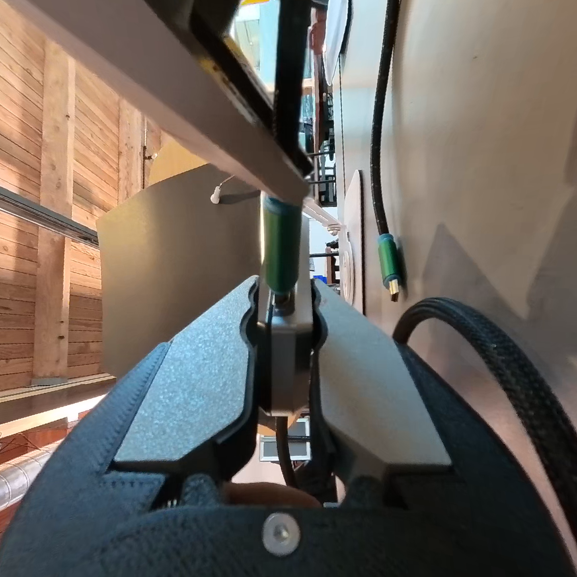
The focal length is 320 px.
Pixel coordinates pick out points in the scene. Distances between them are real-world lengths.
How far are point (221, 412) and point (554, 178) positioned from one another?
0.295 feet

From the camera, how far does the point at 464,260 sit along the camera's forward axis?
11.4 centimetres

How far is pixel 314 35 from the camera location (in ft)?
7.76

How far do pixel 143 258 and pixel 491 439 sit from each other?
48.0 cm

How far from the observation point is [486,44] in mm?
101

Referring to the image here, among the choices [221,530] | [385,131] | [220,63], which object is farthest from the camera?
[385,131]

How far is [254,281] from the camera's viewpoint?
0.411ft

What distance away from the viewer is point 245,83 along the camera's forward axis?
7.8cm

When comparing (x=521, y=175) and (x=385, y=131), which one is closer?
(x=521, y=175)

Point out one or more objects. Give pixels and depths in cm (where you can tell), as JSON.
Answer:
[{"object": "table", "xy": [523, 136], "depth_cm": 8.3}, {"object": "hdmi cable", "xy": [289, 53]}, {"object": "dark grey switch", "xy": [281, 363], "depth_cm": 9.8}]

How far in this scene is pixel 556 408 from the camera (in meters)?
0.06

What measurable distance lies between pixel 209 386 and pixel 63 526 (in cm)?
3.7

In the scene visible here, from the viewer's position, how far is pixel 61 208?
3153mm

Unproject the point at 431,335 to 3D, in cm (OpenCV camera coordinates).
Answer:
(6.5, 2.3, 14.6)

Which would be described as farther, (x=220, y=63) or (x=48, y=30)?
(x=220, y=63)

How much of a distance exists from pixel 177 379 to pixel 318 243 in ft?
13.54

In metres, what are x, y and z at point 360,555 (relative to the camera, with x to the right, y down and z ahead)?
(0.011, 0.040, 0.045)

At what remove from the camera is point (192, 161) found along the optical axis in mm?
390
